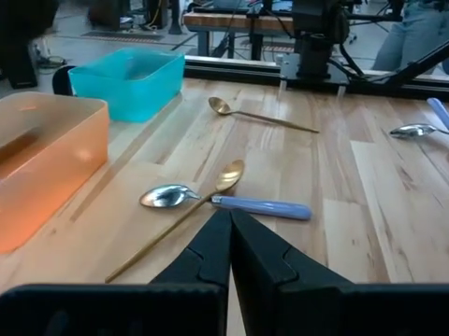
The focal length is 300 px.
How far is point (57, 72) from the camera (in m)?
0.526
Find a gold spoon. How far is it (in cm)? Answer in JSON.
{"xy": [232, 173], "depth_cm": 34.3}
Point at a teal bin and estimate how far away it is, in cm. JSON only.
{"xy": [123, 71], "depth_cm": 57.6}
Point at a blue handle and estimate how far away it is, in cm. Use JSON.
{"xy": [280, 209], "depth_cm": 28.3}
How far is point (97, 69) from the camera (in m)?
0.506
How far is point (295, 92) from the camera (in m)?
0.571
